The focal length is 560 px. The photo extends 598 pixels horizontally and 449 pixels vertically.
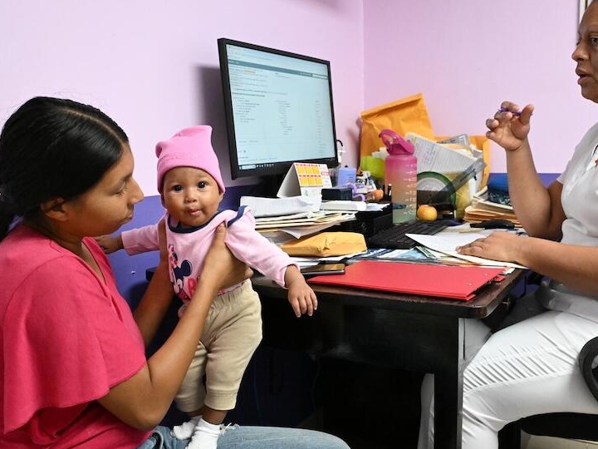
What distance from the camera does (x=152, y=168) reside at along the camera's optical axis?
143 centimetres

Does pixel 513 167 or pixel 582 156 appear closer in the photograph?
pixel 582 156

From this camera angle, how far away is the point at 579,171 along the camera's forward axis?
1.32 m

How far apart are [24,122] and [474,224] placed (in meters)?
1.46

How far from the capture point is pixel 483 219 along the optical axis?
191 centimetres

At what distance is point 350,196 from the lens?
176 cm

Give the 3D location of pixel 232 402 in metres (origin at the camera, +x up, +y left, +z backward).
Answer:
(-0.35, 0.13, -1.09)

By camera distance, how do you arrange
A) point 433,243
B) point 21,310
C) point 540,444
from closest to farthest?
point 21,310 → point 433,243 → point 540,444

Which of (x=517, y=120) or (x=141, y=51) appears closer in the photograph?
(x=141, y=51)

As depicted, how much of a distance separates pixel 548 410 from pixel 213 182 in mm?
822

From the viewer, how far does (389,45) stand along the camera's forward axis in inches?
97.5

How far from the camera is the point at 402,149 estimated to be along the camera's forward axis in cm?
199

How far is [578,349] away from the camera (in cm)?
112

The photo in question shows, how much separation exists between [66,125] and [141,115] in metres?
0.62

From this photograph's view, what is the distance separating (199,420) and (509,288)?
67cm

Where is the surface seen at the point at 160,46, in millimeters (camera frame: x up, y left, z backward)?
(451, 351, -1441)

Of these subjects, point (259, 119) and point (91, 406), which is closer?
point (91, 406)

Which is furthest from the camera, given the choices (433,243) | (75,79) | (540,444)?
(540,444)

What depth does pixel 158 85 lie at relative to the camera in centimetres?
144

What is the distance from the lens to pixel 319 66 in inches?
77.2

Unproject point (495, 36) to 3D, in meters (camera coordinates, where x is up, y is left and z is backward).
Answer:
(0.77, -0.80, -2.25)

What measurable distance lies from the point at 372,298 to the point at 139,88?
786 millimetres

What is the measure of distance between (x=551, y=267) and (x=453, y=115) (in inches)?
51.6
